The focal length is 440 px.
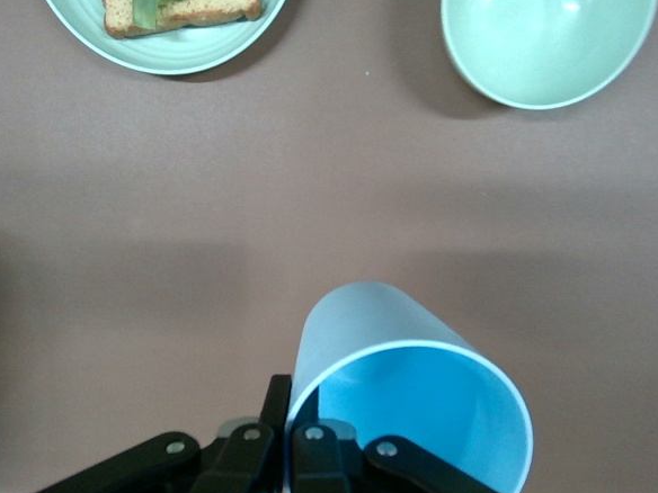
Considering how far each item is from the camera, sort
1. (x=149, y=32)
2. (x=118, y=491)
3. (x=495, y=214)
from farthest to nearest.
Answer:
(x=495, y=214), (x=149, y=32), (x=118, y=491)

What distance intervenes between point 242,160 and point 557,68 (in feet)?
0.811

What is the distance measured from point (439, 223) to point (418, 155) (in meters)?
0.059

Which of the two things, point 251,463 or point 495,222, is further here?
point 495,222

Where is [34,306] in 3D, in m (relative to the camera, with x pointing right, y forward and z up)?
(-0.266, 0.386, -0.054)

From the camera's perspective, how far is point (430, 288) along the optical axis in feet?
1.239

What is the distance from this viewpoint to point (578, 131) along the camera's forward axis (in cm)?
34.9

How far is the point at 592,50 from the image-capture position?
12.12 inches

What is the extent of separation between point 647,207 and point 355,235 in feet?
0.789

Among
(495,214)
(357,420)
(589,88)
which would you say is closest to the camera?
(357,420)

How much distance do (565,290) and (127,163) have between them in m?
0.385

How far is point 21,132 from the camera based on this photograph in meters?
0.354

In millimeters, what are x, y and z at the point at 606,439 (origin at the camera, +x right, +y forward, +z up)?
(259, 407, -180)

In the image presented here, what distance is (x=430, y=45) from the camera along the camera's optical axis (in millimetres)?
337

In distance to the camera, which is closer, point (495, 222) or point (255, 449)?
point (255, 449)

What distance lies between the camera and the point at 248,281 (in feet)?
1.241

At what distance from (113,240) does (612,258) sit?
42.6 centimetres

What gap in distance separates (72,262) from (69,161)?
88 millimetres

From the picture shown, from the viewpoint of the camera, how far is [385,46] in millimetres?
337

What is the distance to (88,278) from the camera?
37.9cm

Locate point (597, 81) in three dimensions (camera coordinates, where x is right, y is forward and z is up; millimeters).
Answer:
(179, 293, 110)

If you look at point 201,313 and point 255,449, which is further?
point 201,313

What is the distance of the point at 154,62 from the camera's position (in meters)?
0.329
